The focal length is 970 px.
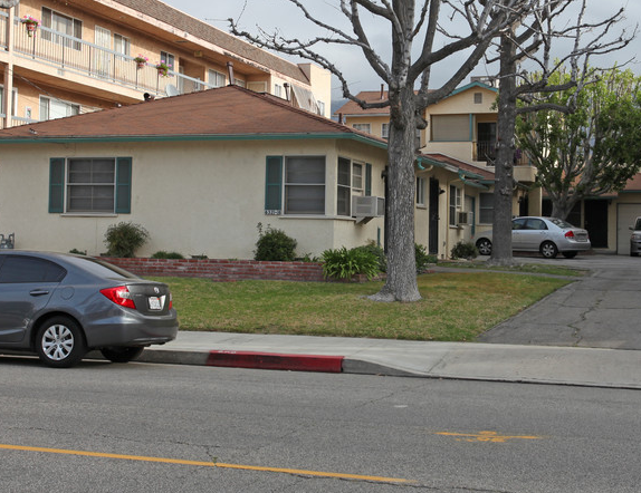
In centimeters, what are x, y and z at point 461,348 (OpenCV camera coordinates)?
(205, 148, 1414)

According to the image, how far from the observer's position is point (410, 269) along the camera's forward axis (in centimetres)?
1816

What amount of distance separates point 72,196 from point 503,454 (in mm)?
18655

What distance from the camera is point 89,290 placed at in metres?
12.3

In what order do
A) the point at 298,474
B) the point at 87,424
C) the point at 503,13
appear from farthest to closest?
the point at 503,13
the point at 87,424
the point at 298,474

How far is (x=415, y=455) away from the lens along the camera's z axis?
7377 millimetres

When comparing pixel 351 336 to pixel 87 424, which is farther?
pixel 351 336

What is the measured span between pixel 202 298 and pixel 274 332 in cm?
334

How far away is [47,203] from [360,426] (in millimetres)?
17523

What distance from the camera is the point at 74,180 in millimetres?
24188

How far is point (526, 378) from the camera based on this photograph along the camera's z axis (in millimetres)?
11912

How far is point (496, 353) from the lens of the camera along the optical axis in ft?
45.1

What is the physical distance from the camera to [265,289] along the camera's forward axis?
19835 millimetres

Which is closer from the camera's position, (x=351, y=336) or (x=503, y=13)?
(x=351, y=336)

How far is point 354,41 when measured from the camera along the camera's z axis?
58.8 feet

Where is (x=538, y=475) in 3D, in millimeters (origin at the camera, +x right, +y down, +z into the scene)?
(1513, 1587, 6784)

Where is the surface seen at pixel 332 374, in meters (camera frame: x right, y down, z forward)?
(0.15, 1.65, 12.64)

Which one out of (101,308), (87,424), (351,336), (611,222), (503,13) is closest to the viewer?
(87,424)

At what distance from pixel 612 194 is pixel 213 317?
36659mm

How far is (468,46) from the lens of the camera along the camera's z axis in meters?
18.1

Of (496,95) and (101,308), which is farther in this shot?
(496,95)

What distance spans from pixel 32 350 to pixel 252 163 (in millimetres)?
10891

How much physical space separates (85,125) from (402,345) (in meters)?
13.2
